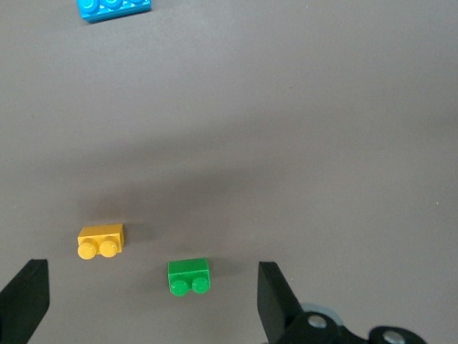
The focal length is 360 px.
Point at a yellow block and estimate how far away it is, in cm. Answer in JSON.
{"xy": [98, 240], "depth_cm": 52.0}
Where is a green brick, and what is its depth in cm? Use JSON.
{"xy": [187, 274], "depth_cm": 54.1}
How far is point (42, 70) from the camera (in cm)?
51.6
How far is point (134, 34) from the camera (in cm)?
51.2
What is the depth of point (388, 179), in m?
0.57
